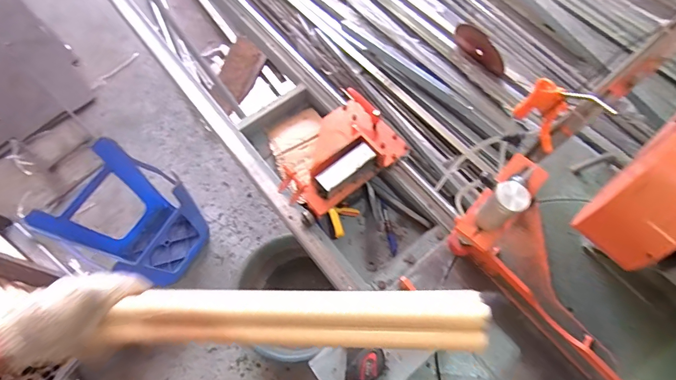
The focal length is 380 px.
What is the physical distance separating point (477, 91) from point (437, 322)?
123.7cm

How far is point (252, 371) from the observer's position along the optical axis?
125.5 centimetres

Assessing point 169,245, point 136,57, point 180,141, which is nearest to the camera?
point 169,245

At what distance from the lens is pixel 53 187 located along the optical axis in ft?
4.961

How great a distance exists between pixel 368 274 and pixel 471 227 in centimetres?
36.8

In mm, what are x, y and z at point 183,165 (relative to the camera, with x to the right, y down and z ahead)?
(-645, -101, 1588)

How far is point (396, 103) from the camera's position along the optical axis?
5.283 ft

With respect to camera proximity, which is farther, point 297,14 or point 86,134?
point 297,14

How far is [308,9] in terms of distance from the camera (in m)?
1.805

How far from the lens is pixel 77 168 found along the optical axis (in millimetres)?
1546

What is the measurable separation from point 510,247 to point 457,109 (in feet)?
2.996

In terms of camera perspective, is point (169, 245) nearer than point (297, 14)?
Yes

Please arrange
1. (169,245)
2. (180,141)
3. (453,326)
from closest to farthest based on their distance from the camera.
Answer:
(453,326), (169,245), (180,141)

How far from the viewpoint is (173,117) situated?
1.666m

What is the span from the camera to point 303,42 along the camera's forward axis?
1.749 m

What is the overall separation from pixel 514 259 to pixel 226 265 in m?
1.034

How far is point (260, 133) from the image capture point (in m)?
0.958

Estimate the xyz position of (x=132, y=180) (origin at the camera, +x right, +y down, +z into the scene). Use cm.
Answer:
(-70.7, -3.3, 131.0)

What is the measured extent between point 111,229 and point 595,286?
1588 millimetres

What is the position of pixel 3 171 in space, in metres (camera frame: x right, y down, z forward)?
(-1.324, -0.072, 1.506)

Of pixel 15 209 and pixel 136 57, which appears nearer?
pixel 15 209

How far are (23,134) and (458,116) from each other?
1.775m

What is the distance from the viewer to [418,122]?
1.583m
